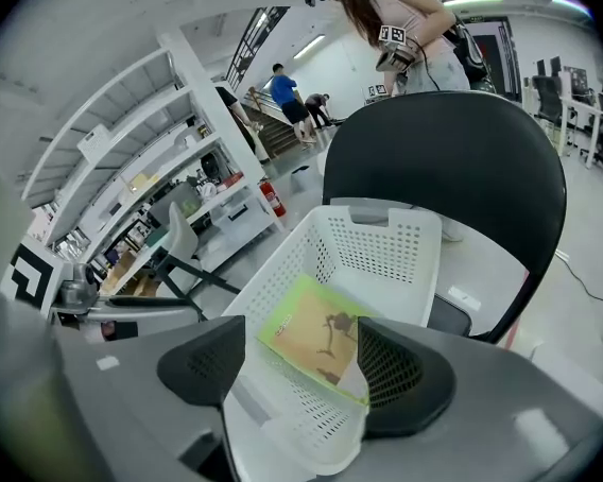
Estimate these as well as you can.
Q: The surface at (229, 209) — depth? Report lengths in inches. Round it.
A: Around 48 inches
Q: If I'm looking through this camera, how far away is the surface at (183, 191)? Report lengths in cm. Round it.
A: Around 101 centimetres
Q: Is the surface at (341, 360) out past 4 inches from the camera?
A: Yes
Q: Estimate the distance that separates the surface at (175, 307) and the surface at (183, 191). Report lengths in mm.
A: Around 1249 millimetres
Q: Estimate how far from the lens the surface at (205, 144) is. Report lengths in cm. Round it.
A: Around 94 centimetres
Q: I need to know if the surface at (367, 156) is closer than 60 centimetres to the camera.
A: Yes
